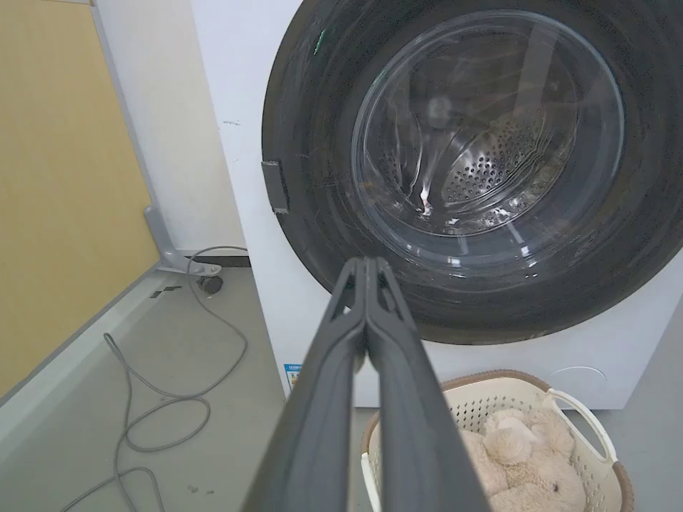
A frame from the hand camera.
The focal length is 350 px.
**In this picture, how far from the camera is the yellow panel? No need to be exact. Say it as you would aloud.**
Seven hundred two millimetres.

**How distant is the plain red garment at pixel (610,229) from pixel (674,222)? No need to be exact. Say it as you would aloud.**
No plain red garment visible.

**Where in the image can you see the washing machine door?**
(669,177)

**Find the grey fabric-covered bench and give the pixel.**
No grey fabric-covered bench in view.

